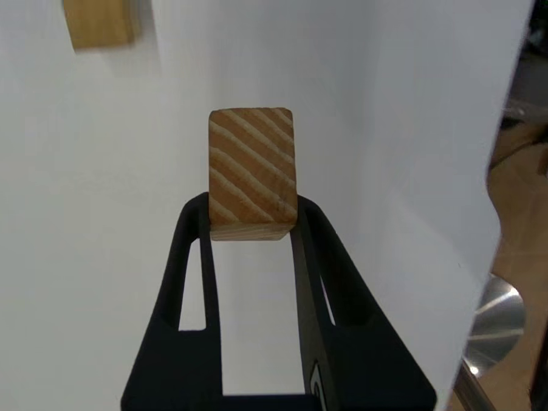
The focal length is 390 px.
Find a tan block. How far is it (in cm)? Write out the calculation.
Position in the image: (98, 21)
Edges: (67, 24), (137, 24)
Size in pixels = 137 - 67 = 70 px
Actual size ≈ 3.4 cm
Depth = focal length * actual size / size in pixels = 390 * 3.4 / 70 = 18.9 cm
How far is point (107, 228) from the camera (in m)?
0.301
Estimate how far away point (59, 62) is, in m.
0.240
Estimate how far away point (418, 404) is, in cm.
6.6
